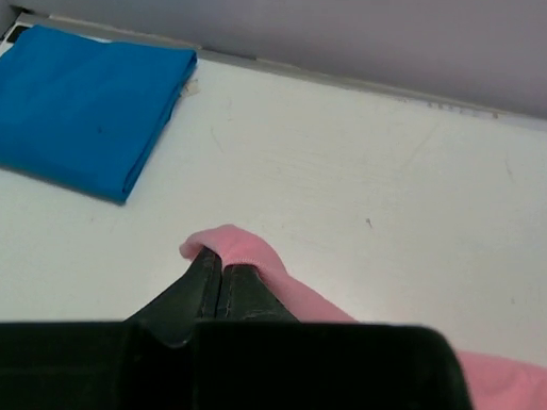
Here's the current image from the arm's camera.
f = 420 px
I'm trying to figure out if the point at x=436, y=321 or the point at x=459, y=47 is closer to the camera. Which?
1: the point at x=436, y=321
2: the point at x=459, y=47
1

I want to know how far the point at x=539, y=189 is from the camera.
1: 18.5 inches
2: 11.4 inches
1

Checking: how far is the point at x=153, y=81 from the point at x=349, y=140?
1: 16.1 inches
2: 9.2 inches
2

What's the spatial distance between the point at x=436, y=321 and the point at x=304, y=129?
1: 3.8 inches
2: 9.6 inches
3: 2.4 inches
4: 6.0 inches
2

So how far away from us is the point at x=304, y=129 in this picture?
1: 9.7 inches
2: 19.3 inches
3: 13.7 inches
2

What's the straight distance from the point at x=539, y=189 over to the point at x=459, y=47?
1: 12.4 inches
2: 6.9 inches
2

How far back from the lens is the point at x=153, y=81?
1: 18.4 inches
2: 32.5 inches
1

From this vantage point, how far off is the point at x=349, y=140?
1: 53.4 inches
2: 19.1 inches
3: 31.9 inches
2

